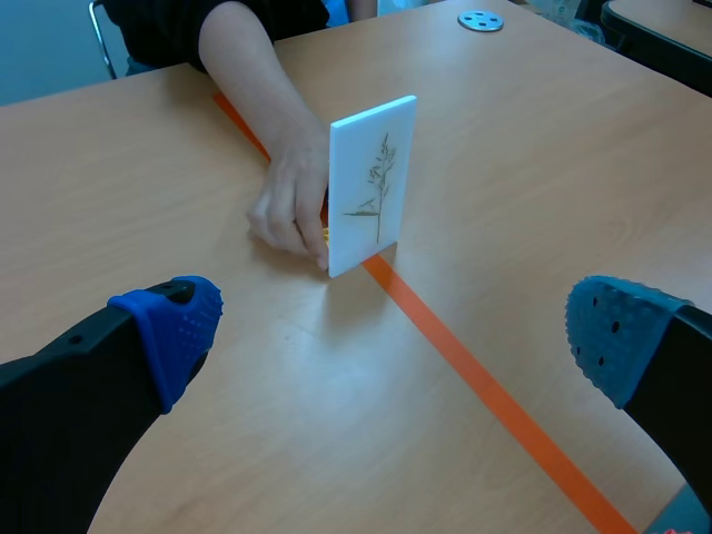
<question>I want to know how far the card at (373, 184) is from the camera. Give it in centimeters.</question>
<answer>33.4</answer>
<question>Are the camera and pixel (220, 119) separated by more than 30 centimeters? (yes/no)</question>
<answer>yes</answer>
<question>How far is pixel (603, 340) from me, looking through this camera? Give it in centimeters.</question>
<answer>9.8</answer>
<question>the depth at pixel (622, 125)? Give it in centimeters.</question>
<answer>55.7</answer>
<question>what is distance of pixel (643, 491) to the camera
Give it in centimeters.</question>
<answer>28.5</answer>
